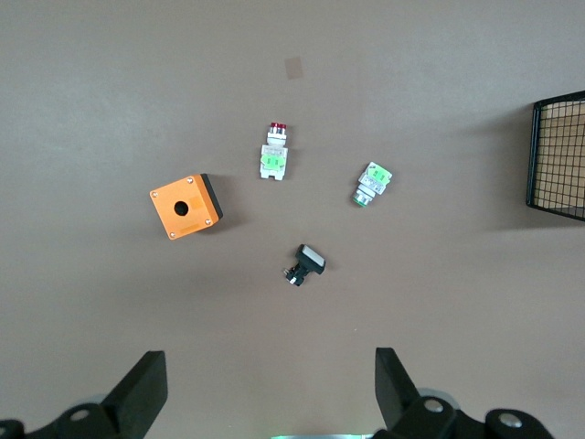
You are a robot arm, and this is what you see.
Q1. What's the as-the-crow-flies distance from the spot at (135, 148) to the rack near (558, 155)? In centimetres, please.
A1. About 63.1 cm

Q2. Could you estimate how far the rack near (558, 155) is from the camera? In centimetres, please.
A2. About 50.2 cm

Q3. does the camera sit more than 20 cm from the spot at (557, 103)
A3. Yes

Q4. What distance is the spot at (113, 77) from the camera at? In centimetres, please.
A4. About 53.5 cm

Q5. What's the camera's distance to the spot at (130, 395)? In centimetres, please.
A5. About 11.7 cm

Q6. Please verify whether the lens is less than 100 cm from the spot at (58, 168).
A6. Yes

